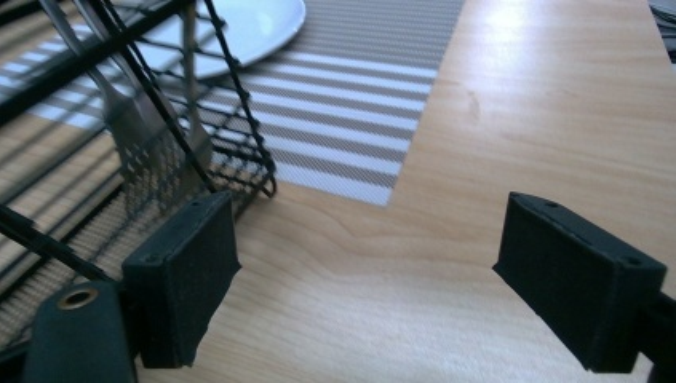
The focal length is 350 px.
Can you estimate how far point [491, 249] is from point [69, 146]? Give it in millimetres. -> 303 mm
Looking at this photo, what's the depth of point [69, 146]? Give it in millimetres. -> 261 mm
Between point [491, 249] and point [585, 91], which is nearer the lens? -> point [491, 249]
For this image, is the camera closer to point [593, 233] or not, when compared with point [288, 273]? -> yes
Point [593, 233] and point [288, 273]: distance? Give it in millimetres. -> 144 mm
what is distance of point [494, 260] to the camera
Give it in millimetres. -> 181 mm
Point [167, 329] is how far from the camera? Give it in millimetres. -> 66 mm
Not the pixel distance, the real one: how far is point [494, 260] from point [167, 329]? Give it in millimetres. -> 163 mm
